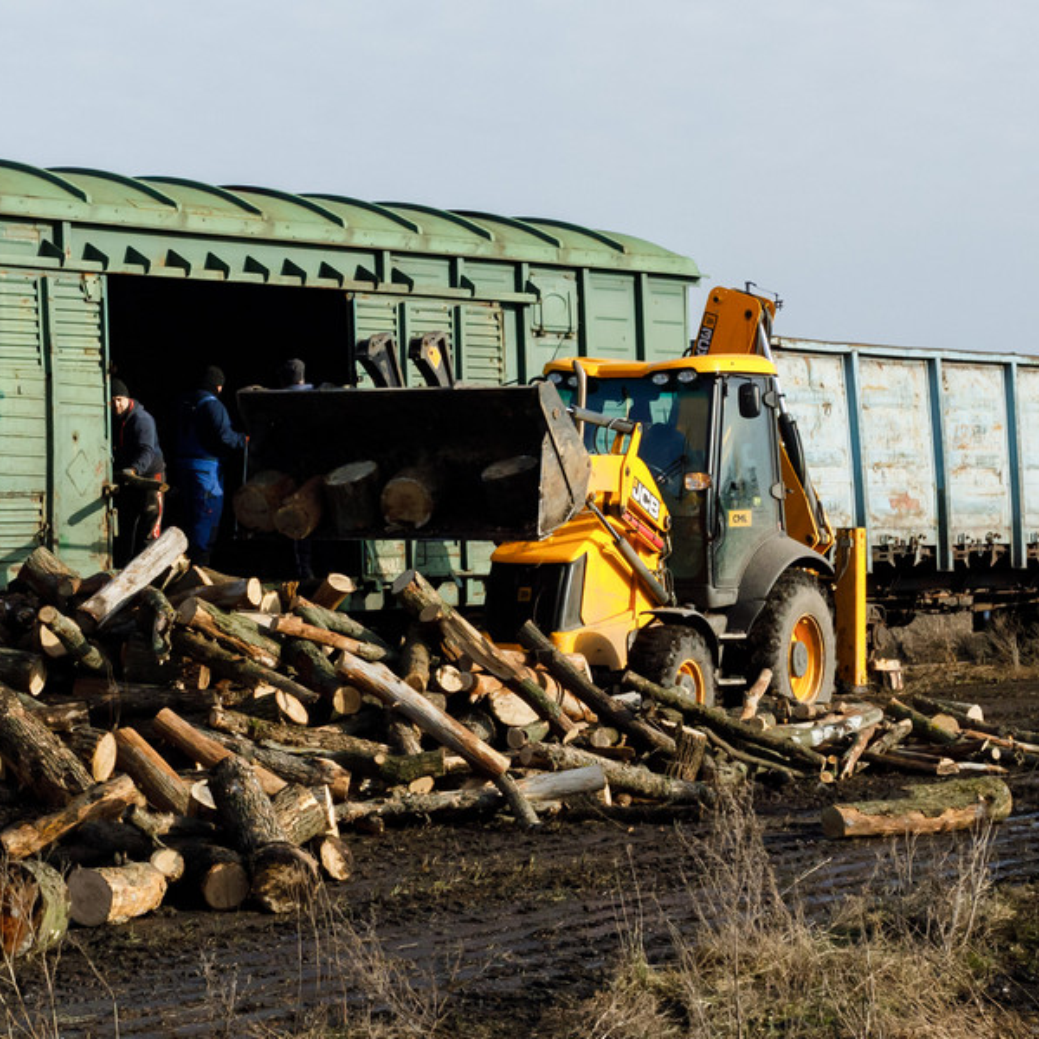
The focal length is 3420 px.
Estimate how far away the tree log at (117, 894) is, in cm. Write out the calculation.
Endpoints: (70, 898), (167, 887)
Physical size: about 35.5 cm
Size in the image = sqrt((167 - 70)^2 + (898 - 887)^2) = 98 px
Depth = focal length * physical size / size in the image = 3420 * 35.5 / 98 = 1238.9 cm
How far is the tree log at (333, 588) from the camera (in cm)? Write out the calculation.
Endpoints: (347, 575), (322, 606)
Physical size: about 23.6 cm
Size in the image = sqrt((347 - 322)^2 + (606 - 575)^2) = 40 px
Depth = focal length * physical size / size in the image = 3420 * 23.6 / 40 = 2017.8 cm
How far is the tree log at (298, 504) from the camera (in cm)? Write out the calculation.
Endpoints: (322, 476), (281, 534)
Physical size: about 43.2 cm
Size in the image = sqrt((322 - 281)^2 + (534 - 476)^2) = 71 px
Depth = focal length * physical size / size in the image = 3420 * 43.2 / 71 = 2080.9 cm
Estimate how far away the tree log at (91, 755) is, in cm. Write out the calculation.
Endpoints: (73, 727), (109, 778)
Physical size: about 28.3 cm
Size in the image = sqrt((109 - 73)^2 + (778 - 727)^2) = 62 px
Depth = focal length * physical size / size in the image = 3420 * 28.3 / 62 = 1561.1 cm
